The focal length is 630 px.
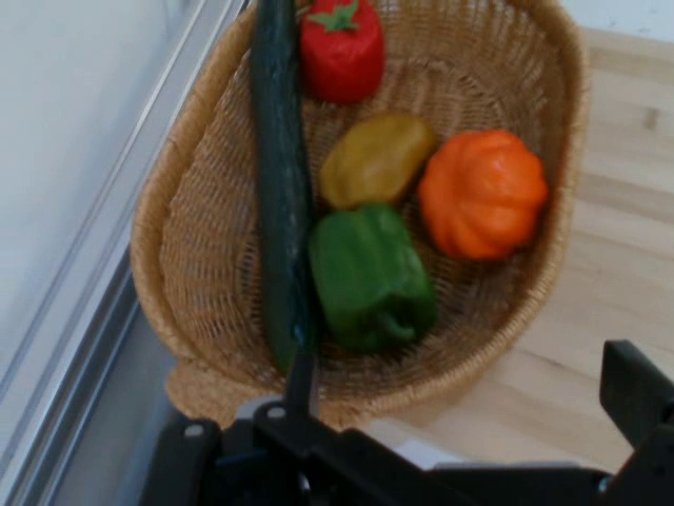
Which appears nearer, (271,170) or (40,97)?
(271,170)

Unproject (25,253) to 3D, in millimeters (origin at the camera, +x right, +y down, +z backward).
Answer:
(-260, 1, -537)

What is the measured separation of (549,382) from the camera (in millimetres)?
393

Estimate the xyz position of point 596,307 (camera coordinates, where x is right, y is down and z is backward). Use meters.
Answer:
(0.165, 0.035, -0.409)

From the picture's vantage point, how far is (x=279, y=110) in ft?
1.443

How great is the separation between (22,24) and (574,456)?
50.8 centimetres

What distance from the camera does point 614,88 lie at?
1.597 ft

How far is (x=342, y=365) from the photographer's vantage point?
410mm

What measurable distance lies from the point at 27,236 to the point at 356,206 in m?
0.300

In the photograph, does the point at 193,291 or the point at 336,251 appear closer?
the point at 336,251

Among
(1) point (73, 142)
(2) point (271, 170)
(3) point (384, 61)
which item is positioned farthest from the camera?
(1) point (73, 142)

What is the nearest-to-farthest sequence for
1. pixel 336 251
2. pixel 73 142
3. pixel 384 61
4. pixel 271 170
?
pixel 336 251
pixel 271 170
pixel 384 61
pixel 73 142

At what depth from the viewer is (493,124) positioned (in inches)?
18.66

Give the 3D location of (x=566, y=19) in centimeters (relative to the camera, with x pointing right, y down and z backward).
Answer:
(15.0, -15.4, -42.4)

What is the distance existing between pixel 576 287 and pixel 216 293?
0.241 m

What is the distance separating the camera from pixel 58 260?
537mm

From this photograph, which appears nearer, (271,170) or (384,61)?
(271,170)

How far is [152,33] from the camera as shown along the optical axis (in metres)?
0.662

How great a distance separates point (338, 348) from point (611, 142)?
248 millimetres

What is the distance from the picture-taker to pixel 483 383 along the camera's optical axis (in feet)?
1.312

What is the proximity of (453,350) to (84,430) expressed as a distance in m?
0.277

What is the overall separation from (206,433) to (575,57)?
372 millimetres

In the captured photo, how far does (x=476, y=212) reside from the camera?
376mm
